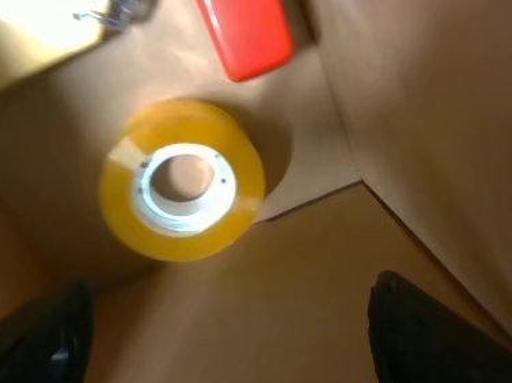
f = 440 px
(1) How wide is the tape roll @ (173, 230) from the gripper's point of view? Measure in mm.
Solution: Close to 56 mm.
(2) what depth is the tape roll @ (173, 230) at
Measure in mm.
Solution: It's 158 mm away.
